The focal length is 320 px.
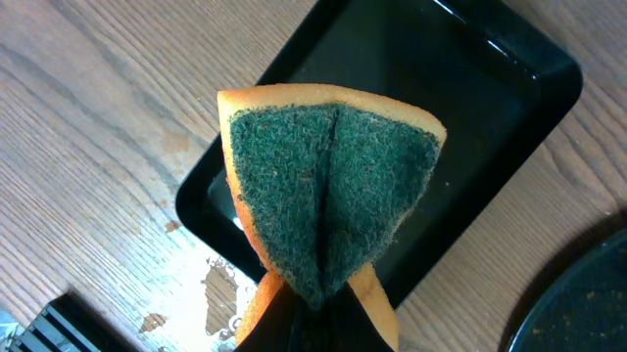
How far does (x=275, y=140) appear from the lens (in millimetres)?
74

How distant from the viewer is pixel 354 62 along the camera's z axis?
262mm

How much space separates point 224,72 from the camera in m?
0.272

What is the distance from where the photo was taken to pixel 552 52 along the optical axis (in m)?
0.219

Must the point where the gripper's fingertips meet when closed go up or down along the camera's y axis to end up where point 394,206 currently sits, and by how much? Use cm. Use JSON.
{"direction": "up", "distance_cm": 2.7}

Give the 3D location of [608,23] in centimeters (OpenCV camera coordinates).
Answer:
(23.1, -12.1, 25.0)

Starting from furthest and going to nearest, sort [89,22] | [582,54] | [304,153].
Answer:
[89,22], [582,54], [304,153]

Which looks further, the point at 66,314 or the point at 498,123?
the point at 66,314

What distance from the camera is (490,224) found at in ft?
0.878

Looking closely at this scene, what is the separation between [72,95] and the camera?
282 mm

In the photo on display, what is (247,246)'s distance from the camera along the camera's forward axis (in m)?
0.279

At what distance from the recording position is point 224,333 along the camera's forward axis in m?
0.291

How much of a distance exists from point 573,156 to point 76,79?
432 millimetres

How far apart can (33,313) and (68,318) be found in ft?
0.171

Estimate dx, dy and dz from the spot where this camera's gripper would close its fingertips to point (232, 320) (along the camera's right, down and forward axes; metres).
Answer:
(-0.075, 0.097, 0.194)

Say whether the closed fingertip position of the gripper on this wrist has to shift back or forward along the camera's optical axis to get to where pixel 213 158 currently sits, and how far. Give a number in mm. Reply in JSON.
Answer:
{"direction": "forward", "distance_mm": 157}

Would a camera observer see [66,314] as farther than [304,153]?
Yes

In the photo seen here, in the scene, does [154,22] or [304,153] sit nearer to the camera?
[304,153]

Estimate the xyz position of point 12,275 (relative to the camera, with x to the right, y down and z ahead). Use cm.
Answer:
(-28.9, 9.4, 30.0)

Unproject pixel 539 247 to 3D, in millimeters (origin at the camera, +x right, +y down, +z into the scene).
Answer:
(189, 60, 266)

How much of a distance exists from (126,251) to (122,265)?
0.014m

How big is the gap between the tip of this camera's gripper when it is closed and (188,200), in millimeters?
188

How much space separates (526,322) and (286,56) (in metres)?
0.292

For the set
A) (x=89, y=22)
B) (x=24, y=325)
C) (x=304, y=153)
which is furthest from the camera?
(x=24, y=325)

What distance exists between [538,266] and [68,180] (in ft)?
1.389

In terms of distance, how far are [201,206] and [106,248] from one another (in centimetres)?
10.7

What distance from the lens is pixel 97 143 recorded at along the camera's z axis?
0.284 m
